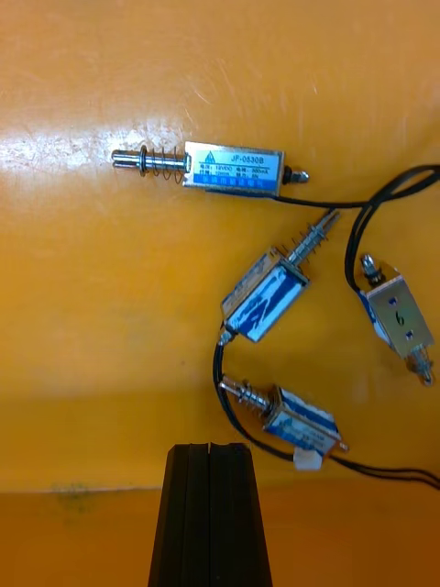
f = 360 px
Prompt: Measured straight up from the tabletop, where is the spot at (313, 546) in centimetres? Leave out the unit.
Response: 2.8

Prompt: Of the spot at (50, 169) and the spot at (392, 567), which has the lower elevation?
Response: spot at (50, 169)

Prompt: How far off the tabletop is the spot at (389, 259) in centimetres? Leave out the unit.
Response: 0.0

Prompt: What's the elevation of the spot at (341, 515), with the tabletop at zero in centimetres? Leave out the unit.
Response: 1.6

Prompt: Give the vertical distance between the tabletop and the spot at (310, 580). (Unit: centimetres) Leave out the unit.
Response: 3.9

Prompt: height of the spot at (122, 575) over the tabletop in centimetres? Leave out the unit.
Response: 3.6

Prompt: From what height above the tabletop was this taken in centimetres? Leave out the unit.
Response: 13.0

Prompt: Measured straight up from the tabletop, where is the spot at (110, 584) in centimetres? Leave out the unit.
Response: 3.8

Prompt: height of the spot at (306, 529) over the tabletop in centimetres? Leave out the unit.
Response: 2.1

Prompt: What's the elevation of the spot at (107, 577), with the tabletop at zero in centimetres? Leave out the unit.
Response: 3.6

